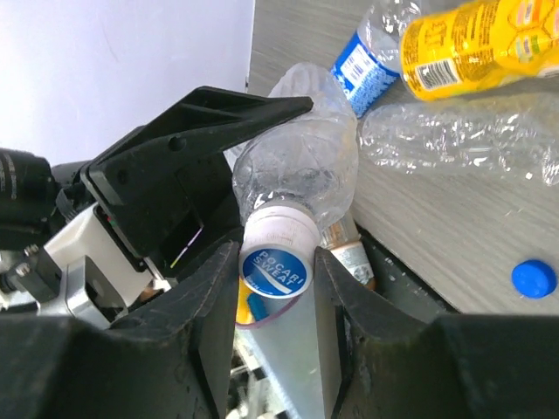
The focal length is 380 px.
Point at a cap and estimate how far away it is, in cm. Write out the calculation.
Pixel: (533, 275)
Endpoints: (525, 261), (543, 297)
Apparent size = √((543 − 525)² + (297 − 261)²) = 40 px
Real size ≈ 3.0 cm
Distance from the camera = focal length × real size ÷ apparent size = 380 × 3.0 ÷ 40 = 28.5 cm
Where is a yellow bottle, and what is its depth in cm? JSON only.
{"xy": [493, 43], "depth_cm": 24.0}
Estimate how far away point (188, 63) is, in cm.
68.7
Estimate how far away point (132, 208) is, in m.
0.206
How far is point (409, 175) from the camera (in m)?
0.405
